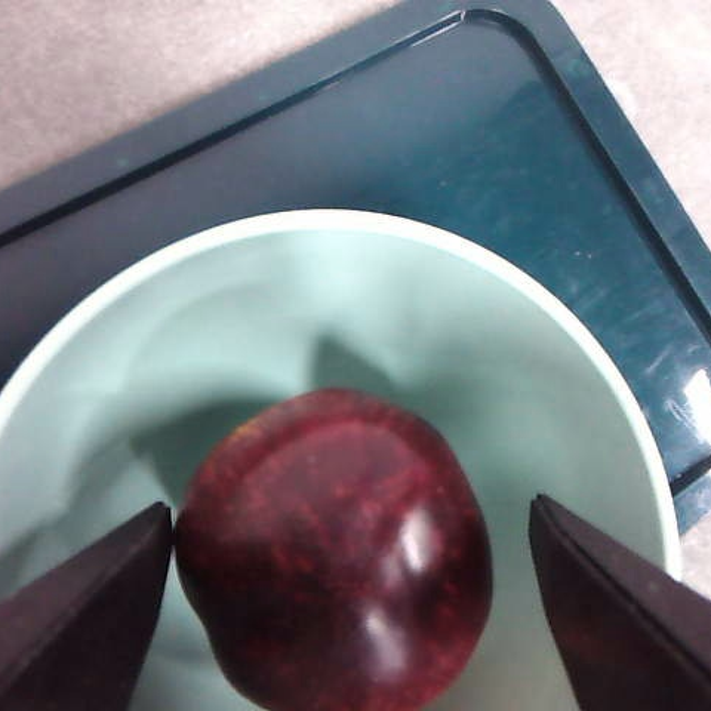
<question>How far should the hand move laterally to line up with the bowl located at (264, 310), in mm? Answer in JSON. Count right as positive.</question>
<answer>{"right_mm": -20}</answer>
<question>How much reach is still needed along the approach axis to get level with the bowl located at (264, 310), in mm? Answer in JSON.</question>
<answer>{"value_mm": 32}</answer>
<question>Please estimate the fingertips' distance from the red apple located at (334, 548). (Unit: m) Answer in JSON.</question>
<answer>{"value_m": 0.018}</answer>
